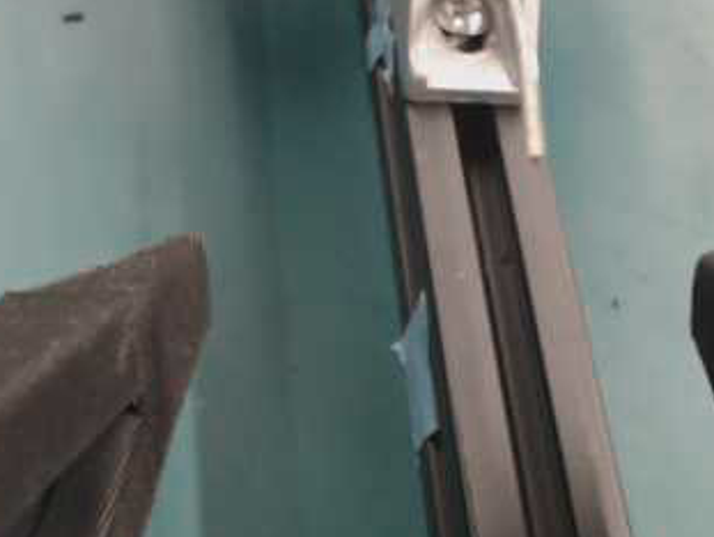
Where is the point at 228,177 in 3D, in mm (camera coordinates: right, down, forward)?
(-21, -15, 237)

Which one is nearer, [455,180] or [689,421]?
[455,180]

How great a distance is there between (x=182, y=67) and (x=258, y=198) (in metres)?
0.030

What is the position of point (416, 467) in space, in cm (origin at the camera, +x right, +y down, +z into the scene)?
(0.9, 2.8, 21.1)

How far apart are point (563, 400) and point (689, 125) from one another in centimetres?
10.1

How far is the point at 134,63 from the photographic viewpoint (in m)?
0.249

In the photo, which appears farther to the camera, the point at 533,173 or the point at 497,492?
the point at 533,173

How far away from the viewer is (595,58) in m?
0.269

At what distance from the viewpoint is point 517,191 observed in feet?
0.644

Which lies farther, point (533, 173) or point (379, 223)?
point (379, 223)

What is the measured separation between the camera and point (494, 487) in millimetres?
170

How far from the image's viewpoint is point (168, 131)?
24.1 cm

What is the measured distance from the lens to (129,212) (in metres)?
0.230

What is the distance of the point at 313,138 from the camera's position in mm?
245

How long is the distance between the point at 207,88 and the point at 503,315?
0.083 m

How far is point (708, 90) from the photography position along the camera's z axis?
0.881 ft

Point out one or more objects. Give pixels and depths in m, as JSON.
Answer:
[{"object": "rail", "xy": [503, 372], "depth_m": 0.184}]

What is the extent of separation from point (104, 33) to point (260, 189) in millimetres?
42
